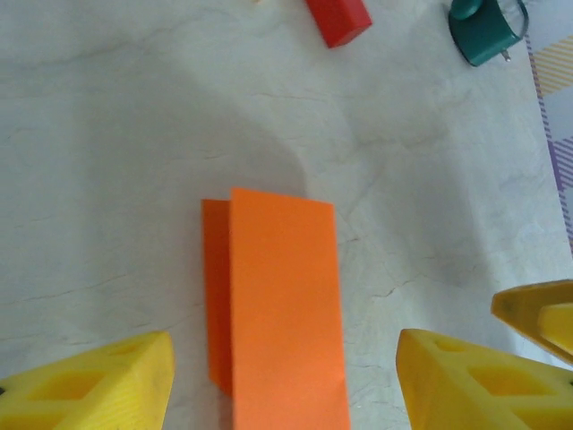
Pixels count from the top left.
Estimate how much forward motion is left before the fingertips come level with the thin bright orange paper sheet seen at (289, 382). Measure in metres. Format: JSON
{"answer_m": 0.061}
